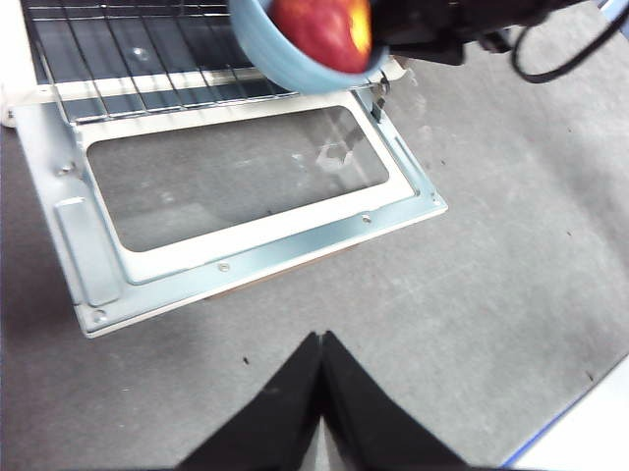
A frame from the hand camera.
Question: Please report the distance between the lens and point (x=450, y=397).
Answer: 35.4 cm.

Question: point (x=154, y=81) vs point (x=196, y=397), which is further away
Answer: Point (x=154, y=81).

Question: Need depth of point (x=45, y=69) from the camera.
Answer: 29.1 cm.

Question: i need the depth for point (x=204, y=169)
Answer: 37.2 cm.

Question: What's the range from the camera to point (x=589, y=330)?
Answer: 44.6 cm.

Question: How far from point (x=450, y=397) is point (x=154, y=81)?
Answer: 33.1 cm.

